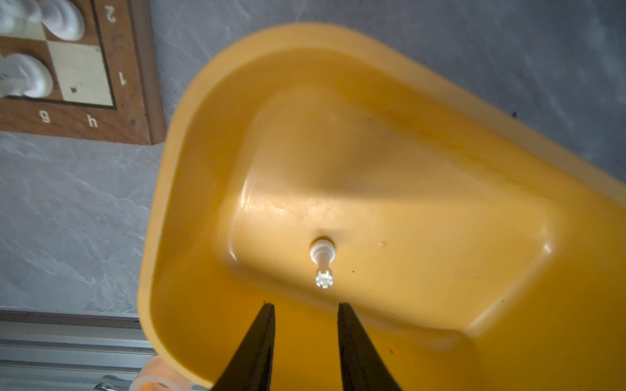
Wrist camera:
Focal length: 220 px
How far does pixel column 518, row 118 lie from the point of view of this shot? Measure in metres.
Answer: 0.13 m or so.
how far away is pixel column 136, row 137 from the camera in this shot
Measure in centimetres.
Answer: I'd say 12 cm.
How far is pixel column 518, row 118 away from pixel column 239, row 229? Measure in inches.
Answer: ~7 in
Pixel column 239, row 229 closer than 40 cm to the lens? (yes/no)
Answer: Yes.
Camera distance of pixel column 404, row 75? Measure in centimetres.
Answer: The camera is 6 cm from pixel column 404, row 75.
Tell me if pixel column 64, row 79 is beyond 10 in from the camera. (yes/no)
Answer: No.
